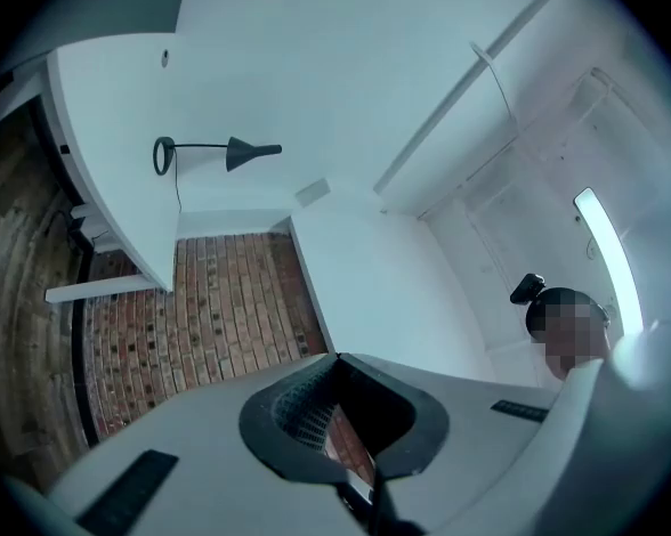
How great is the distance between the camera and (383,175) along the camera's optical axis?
1194 mm

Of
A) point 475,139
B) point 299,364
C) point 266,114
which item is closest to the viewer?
point 299,364

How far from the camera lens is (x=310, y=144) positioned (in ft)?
2.615

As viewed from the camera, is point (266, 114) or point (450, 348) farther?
point (450, 348)

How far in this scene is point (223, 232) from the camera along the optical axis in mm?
907

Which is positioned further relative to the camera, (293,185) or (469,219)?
(469,219)

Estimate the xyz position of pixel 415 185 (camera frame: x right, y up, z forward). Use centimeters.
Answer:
(69.3, 71.6, 132.7)

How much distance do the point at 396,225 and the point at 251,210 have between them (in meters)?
1.251

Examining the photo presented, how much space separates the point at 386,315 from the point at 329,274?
42.7 cm

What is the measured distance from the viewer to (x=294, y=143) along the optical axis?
0.760 metres

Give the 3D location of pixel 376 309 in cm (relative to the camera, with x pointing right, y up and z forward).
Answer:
(23.8, -24.5, 98.1)

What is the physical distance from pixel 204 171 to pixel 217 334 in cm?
80.7

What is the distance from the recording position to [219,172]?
729 millimetres

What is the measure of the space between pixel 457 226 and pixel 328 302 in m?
1.666

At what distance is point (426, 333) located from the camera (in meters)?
1.080

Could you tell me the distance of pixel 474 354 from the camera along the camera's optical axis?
4.058 ft

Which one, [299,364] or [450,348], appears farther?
[450,348]

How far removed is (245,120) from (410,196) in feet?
4.606

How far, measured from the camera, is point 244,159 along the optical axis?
55.5 centimetres

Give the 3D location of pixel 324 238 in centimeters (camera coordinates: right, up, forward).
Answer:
(-6.8, 18.2, 106.2)

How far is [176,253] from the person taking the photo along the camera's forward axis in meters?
0.730

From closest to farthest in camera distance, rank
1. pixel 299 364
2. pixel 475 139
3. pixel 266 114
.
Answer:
pixel 299 364 → pixel 266 114 → pixel 475 139

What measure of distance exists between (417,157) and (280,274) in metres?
1.213
